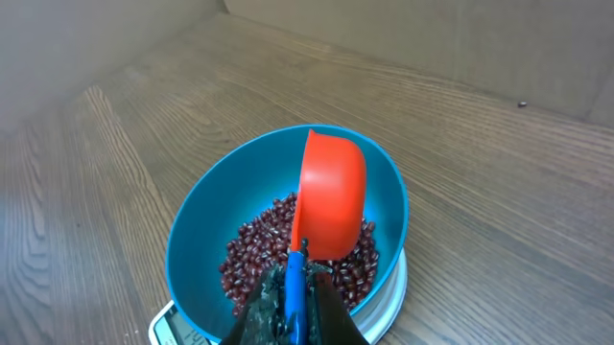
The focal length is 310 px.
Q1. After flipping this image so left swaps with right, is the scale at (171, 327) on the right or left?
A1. Right

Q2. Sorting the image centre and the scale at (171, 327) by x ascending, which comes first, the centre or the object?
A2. The object

